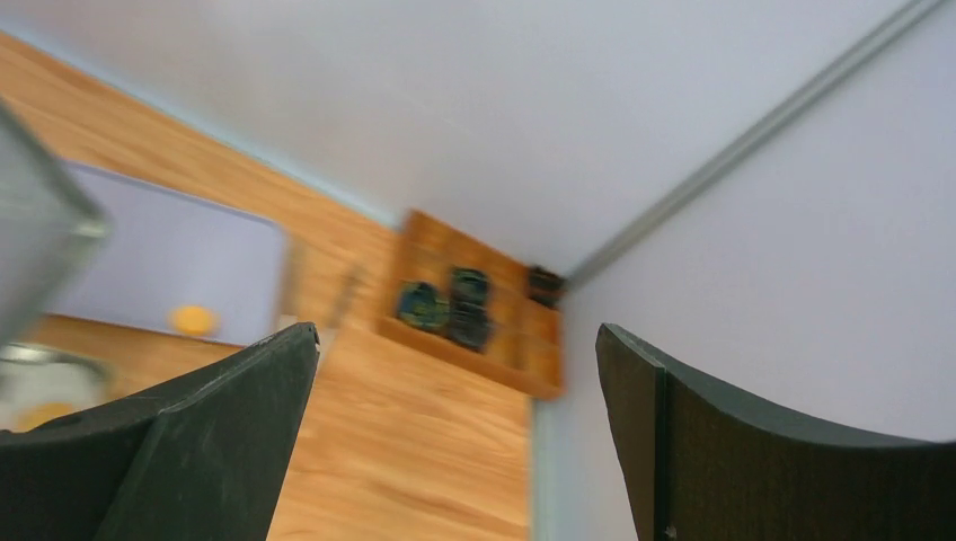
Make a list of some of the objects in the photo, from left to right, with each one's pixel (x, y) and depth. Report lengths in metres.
1. yellow round object: [192, 320]; 0.586 m
2. black round object: [421, 306]; 0.759 m
3. black round object: [468, 285]; 0.834 m
4. black round object: [468, 326]; 0.784 m
5. wooden compartment tray: [523, 352]; 0.849 m

